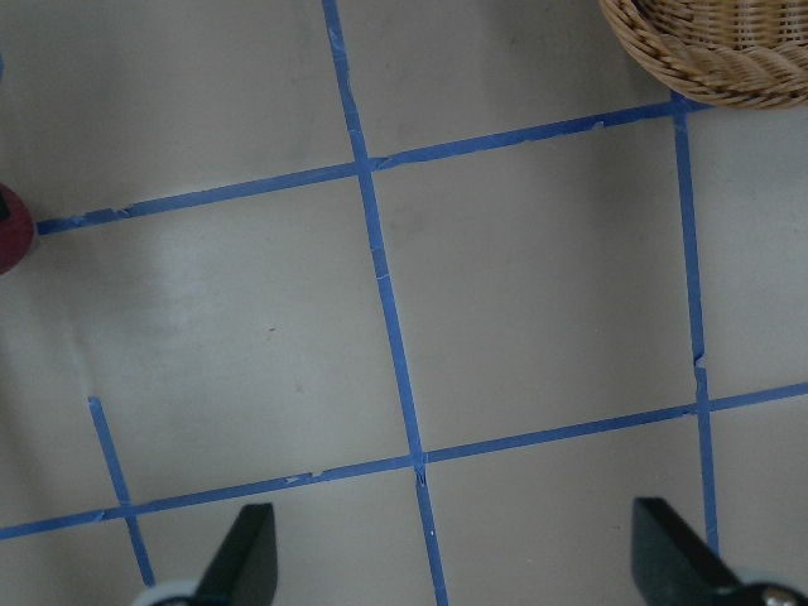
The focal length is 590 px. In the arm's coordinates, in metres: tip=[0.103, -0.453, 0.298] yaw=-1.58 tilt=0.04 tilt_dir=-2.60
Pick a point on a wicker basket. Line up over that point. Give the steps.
Wicker basket: pixel (736, 53)
Going straight down, the gripper lands at: (417, 327)
Error right in the image: about 0.221 m
Error up in the image: about 0.191 m
Image right, in the arm's axes = (cos(yaw), sin(yaw)) = (cos(-1.58), sin(-1.58)) = (-0.009, -1.000)
Image up, in the arm's axes = (-sin(yaw), cos(yaw)) = (1.000, -0.009)
Move = error right * image right + error up * image up = 0.221 * (-0.009, -1.000) + 0.191 * (1.000, -0.009) = (0.189, -0.223) m
Goal = tip + move = (0.103, -0.453) + (0.189, -0.223) = (0.292, -0.676) m
Length of the move = sqrt(0.189^2 + (-0.223)^2) = 0.292 m
Lined up already (within 0.02 m)? 0.292 >= 0.02, so no
